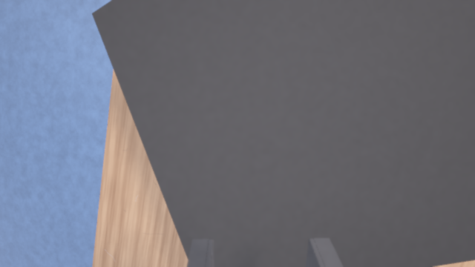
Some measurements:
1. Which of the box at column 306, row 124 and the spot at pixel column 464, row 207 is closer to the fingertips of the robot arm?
box at column 306, row 124
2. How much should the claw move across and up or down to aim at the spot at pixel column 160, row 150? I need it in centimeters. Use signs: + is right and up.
-6, +1
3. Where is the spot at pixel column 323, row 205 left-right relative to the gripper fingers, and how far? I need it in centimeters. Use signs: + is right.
+4
